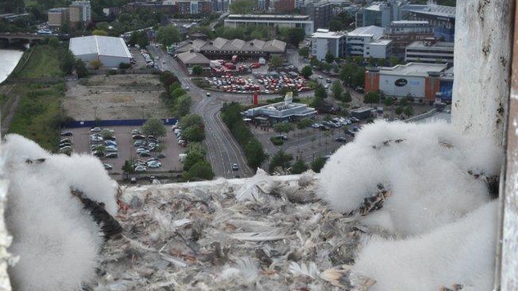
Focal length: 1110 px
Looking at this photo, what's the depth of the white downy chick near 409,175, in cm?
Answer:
148.5
